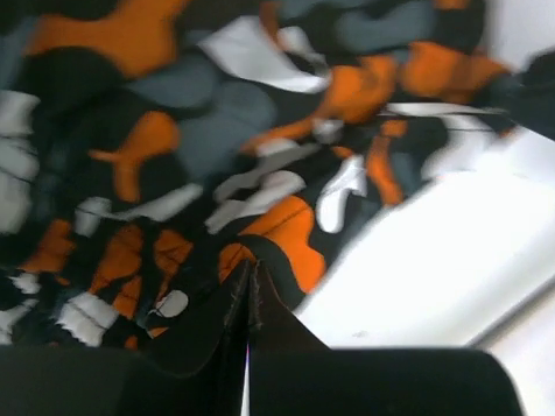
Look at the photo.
The spot at pixel (272, 139) is how far from the camera?
1. 36.1 centimetres 2. 17.6 centimetres
2
State how much farther from the camera the spot at pixel (293, 111) is than the spot at pixel (48, 78).
1. 7.4 centimetres 2. 13.0 centimetres 3. 22.7 centimetres 4. 4.2 centimetres
4
Out of the spot at pixel (248, 0) and the spot at pixel (454, 233), which is closer in?
1. the spot at pixel (248, 0) 2. the spot at pixel (454, 233)
1
Which of these two is further from the camera: the spot at pixel (4, 42), the shorts at (187, 86)?
1. the spot at pixel (4, 42) 2. the shorts at (187, 86)
2
Distance, the shorts at (187, 86) to the spot at pixel (272, 139)?
1. 3.8 centimetres 2. 1.3 centimetres 3. 2.3 centimetres
1
